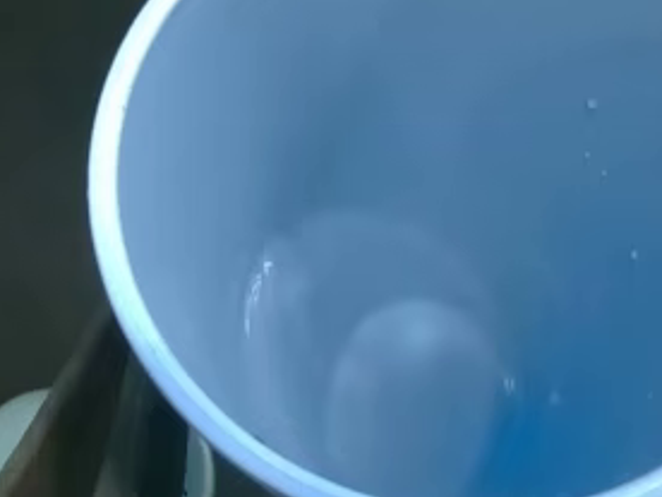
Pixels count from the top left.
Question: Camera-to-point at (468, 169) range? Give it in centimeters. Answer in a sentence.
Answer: In camera coordinates, the point at (468, 169) has a depth of 13.0cm.

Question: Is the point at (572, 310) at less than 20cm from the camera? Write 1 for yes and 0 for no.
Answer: 1

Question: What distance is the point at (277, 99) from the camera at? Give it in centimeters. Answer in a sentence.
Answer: Judging by eye, the point at (277, 99) is 11.3cm from the camera.

